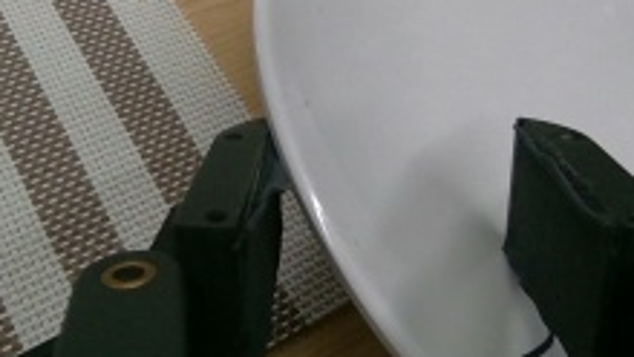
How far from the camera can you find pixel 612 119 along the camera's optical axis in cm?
15.5

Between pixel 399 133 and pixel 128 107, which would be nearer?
pixel 399 133

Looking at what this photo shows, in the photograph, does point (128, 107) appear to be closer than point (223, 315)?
No

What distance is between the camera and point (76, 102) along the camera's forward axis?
13.8 cm

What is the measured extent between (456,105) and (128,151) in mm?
71

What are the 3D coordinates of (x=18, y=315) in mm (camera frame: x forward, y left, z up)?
(116, 54, -24)

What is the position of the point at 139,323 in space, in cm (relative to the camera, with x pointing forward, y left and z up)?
(6.3, 1.7, -1.4)

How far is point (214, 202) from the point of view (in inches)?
2.99

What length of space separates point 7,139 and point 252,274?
8.1 centimetres

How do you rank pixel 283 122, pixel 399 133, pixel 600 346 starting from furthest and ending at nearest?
1. pixel 399 133
2. pixel 283 122
3. pixel 600 346

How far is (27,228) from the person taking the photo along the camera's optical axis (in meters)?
0.124

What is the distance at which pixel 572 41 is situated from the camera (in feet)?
0.534

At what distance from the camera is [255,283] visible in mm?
78

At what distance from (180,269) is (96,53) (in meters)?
0.090

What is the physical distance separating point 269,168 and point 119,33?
79 mm

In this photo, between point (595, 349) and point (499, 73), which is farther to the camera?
point (499, 73)

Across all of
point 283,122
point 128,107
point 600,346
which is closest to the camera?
point 600,346

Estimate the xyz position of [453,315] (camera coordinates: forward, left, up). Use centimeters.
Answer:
(9.7, -2.1, -2.1)

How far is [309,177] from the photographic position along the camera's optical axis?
0.294ft

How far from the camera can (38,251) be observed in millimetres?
122

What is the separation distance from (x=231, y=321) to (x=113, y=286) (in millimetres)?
14

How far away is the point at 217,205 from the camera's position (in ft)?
0.248

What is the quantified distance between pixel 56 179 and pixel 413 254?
0.247 ft
